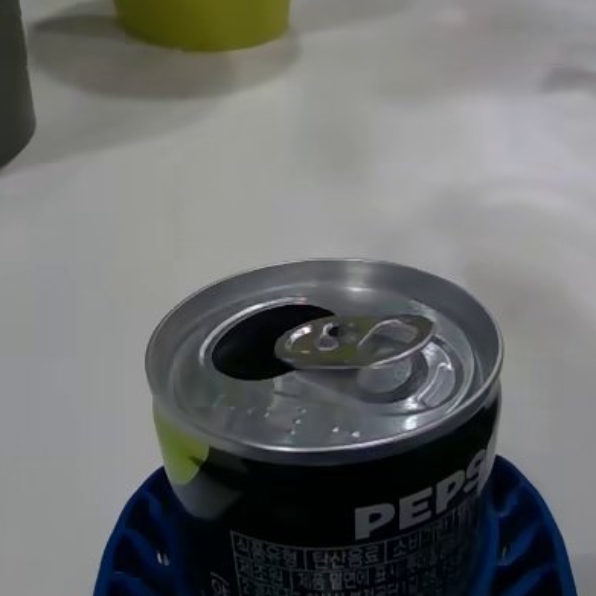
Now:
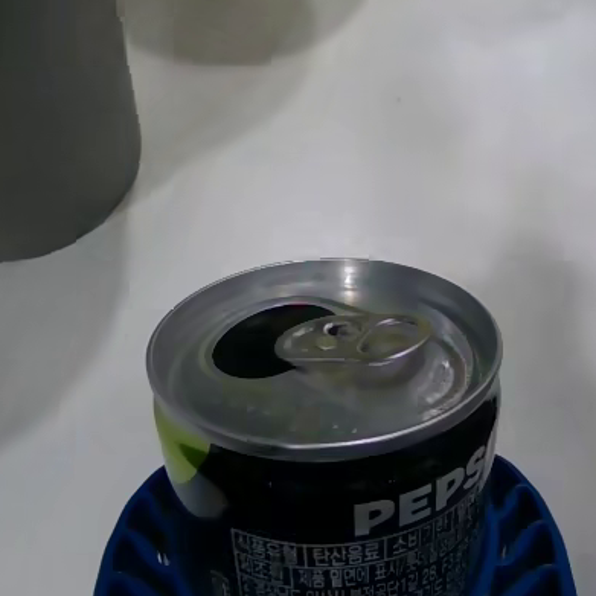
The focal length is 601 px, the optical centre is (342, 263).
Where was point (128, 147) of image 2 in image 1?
[10, 114]
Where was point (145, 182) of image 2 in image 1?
[26, 164]
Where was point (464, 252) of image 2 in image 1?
[349, 243]
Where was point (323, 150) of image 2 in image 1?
[218, 159]
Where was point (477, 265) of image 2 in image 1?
[363, 255]
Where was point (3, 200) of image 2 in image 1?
out of view
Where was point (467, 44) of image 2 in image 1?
[381, 107]
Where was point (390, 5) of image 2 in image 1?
[313, 79]
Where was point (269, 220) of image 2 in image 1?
[142, 201]
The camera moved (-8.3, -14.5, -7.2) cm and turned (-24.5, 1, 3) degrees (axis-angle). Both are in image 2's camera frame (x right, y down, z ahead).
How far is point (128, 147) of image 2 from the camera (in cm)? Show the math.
Match in image 1: (10, 114)
Lens distortion: small
Without the rotation = (10, 114) rotated by (24.5, -1, -3) degrees = (-100, -193)
Shift in y = -193 - 147 = -340 px
Pixels from centre = -193 - 263 = -456 px
Depth = (focal length * move down - pixels from centre * move ahead) / shift = (601 * (-14.5) - (-456) * (-7.2)) / (-340) = (-8714.5 - 3283.2) / (-340) = -11997.7 / (-340) = 35.3 cm
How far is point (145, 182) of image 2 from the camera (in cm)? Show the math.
Match in image 1: (26, 164)
Lens distortion: small
Without the rotation = (26, 164) rotated by (24.5, -1, -3) degrees = (-60, -121)
Shift in y = -121 - 182 = -303 px
Pixels from centre = -121 - 263 = -384 px
Depth = (focal length * move down - pixels from centre * move ahead) / shift = (601 * (-14.5) - (-384) * (-7.2)) / (-303) = (-8714.5 - 2764.8) / (-303) = -11479.3 / (-303) = 37.9 cm
